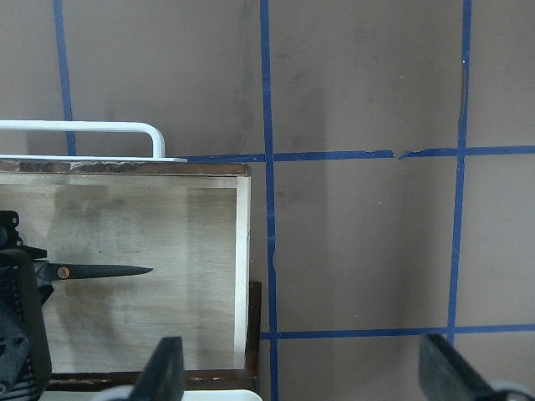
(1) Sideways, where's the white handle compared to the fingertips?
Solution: Left 23.8cm
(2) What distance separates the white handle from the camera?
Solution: 32.9cm
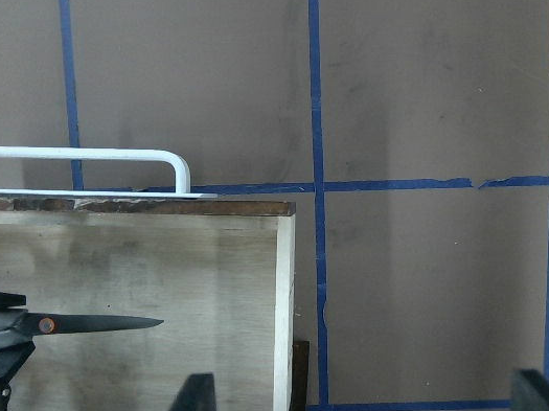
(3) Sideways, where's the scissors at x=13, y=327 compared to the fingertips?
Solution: Left 22.2cm
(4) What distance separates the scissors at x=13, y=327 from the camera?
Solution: 32.5cm
